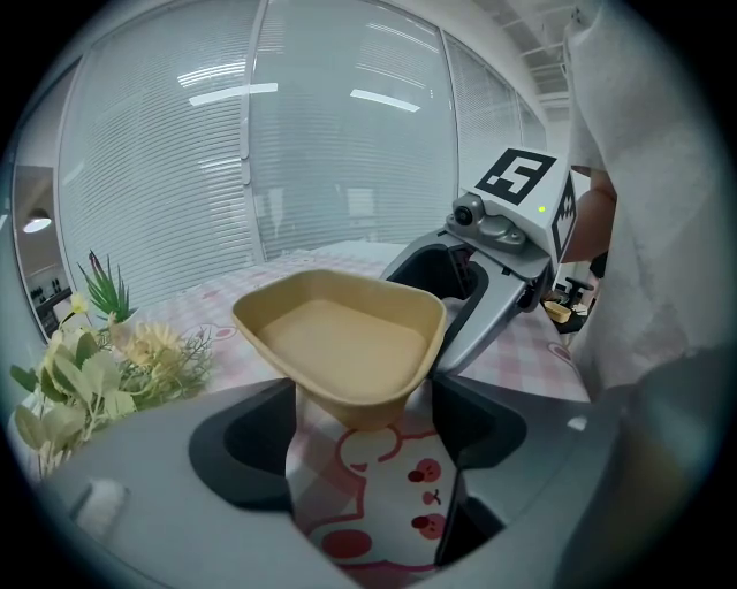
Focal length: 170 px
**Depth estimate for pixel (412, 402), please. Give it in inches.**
4.0

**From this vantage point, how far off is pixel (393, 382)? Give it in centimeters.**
10.4

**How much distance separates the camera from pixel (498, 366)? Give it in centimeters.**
12.0

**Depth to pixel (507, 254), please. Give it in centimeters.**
10.2

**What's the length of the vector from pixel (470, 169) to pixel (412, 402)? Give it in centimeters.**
135.5

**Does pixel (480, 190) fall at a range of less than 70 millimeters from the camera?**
nope

